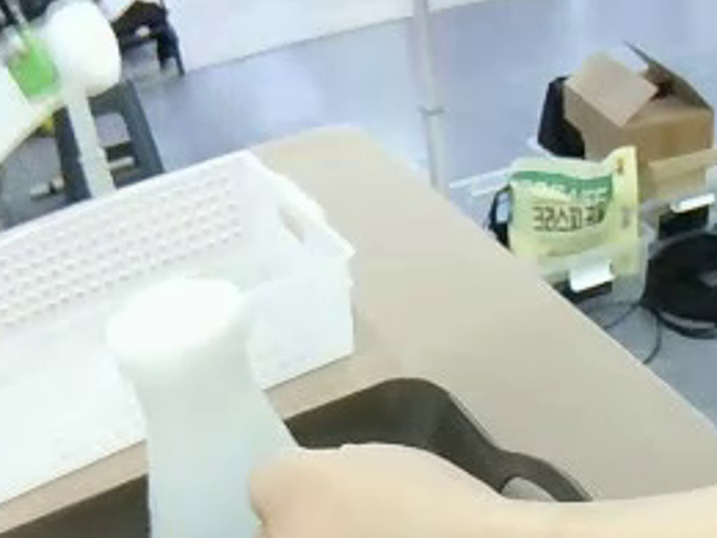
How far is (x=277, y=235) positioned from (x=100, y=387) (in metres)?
0.211

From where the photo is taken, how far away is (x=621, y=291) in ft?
7.335

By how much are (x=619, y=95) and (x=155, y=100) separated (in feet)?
7.474

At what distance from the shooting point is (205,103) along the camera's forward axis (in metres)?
3.856

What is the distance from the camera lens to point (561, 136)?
8.138 ft

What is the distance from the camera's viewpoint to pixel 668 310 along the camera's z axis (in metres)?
2.142

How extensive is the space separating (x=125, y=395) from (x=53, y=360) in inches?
5.76

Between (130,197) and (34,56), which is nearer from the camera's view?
(34,56)

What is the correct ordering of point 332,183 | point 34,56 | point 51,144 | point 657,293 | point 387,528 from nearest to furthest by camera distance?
point 387,528, point 34,56, point 332,183, point 657,293, point 51,144

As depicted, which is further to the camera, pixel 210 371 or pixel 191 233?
pixel 191 233

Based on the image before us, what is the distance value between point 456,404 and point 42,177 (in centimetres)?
310.3

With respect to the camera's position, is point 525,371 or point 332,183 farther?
point 332,183

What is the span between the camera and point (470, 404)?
0.573 m

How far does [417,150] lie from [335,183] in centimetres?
234.8

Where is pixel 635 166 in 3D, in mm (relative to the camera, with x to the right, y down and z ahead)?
(580, -225, 2064)

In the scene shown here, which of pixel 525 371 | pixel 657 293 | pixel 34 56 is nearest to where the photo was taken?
pixel 34 56

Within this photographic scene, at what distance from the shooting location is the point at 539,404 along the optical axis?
0.561 metres

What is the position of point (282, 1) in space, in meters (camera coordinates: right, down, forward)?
(-0.414, -1.365, 5.007)

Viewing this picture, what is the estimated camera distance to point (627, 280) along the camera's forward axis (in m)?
2.213

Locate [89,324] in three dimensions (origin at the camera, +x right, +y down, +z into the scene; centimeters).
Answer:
(-20.3, 3.7, 73.7)

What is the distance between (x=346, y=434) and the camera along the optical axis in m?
0.545

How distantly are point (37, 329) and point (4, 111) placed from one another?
9.13 inches

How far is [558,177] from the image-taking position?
81.44 inches
